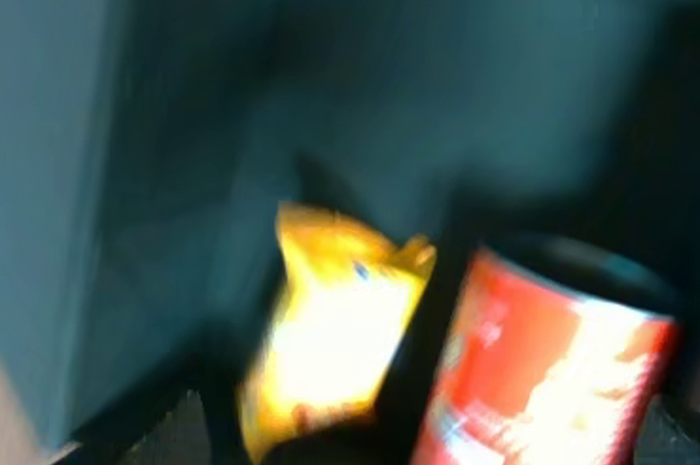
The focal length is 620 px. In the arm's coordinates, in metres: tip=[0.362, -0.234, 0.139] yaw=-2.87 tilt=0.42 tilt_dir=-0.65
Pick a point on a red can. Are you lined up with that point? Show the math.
Red can: pixel (560, 331)
Where the gripper would land: (493, 290)
Error right in the image ≈ 0.020 m
Error up in the image ≈ -0.009 m
Image right, in the arm's axes = (cos(yaw), sin(yaw)) = (cos(-2.87), sin(-2.87)) = (-0.963, -0.268)
Image up, in the arm's axes = (-sin(yaw), cos(yaw)) = (0.268, -0.963)
Move = error right × image right + error up × image up = 0.020 × (-0.963, -0.268) + (-0.009) × (0.268, -0.963) = (-0.022, 0.003) m
Target = tip + move = (0.362, -0.234) + (-0.022, 0.003) = (0.340, -0.231) m
Distance to move = √((-0.022)² + 0.003²) = 0.022 m
Lined up (within 0.02 m)? 0.022 ≥ 0.02, so no
